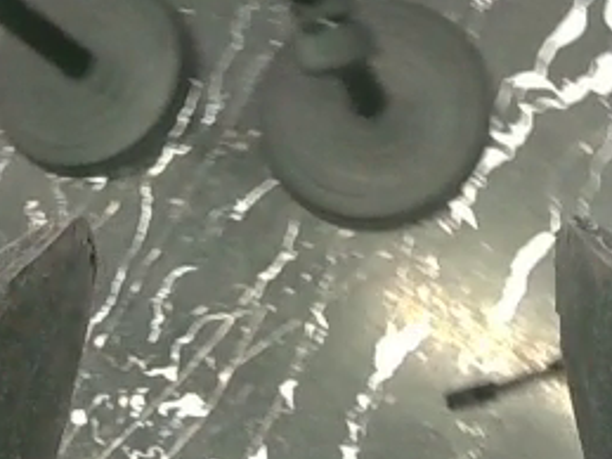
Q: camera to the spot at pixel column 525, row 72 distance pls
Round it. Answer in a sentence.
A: That's 44cm.
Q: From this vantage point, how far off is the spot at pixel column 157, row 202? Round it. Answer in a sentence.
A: That's 47cm.
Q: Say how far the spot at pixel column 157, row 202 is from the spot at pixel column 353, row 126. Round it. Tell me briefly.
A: About 11cm, straight-line.
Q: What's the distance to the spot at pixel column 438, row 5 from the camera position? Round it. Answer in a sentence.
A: The spot at pixel column 438, row 5 sits about 46cm away.
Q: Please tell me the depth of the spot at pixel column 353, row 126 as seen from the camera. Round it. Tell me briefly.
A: 43cm, roughly.
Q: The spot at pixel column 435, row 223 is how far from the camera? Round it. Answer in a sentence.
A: The spot at pixel column 435, row 223 sits about 44cm away.
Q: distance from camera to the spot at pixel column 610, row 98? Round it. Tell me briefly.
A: Roughly 43cm from the viewpoint.
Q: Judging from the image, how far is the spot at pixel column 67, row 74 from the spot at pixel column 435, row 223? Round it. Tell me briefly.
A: Somewhere around 20cm.
